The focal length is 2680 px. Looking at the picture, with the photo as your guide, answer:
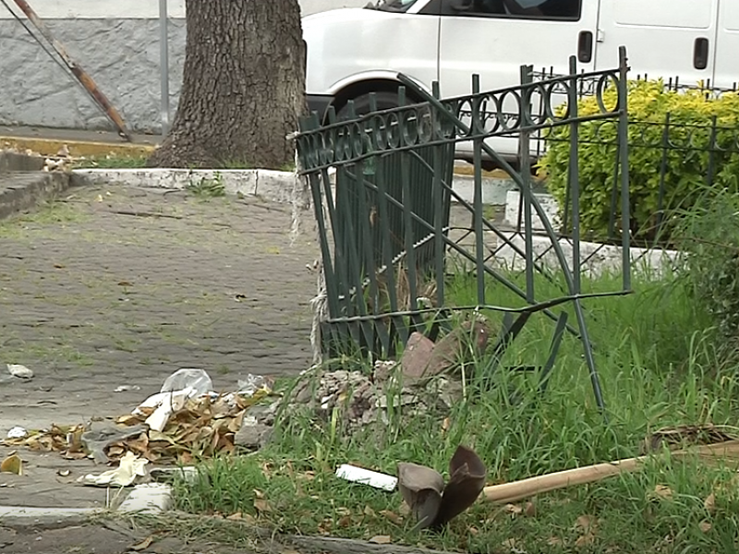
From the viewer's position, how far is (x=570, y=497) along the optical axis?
750 centimetres

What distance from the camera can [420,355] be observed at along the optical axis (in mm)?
8625

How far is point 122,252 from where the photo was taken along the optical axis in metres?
17.2

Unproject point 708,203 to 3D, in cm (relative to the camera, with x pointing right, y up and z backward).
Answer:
(142, 31, -1123)

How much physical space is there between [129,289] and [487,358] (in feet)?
21.9

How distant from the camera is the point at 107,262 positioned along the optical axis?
16.5 metres

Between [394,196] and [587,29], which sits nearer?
[394,196]

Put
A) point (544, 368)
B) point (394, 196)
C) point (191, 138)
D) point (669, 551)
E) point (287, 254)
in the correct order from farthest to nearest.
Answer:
1. point (191, 138)
2. point (287, 254)
3. point (394, 196)
4. point (544, 368)
5. point (669, 551)

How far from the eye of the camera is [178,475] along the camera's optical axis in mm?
7891

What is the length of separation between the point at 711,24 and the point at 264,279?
7.61 meters

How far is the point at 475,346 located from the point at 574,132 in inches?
32.6

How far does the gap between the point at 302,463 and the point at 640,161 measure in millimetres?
5711

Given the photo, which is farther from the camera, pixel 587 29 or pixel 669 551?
pixel 587 29

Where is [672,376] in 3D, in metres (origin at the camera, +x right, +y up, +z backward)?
(1.03, -0.34, -9.09)

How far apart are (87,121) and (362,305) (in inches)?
878

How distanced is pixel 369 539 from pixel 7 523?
101cm

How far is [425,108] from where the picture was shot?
8930 mm

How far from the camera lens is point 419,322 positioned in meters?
9.33

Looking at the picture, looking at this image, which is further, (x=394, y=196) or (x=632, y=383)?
(x=394, y=196)

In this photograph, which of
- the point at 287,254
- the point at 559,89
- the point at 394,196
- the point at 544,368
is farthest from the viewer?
the point at 287,254

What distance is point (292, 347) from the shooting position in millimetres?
12617

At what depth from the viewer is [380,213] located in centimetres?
962

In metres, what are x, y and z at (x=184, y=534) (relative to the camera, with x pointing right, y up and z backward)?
(-0.50, -0.69, -7.22)
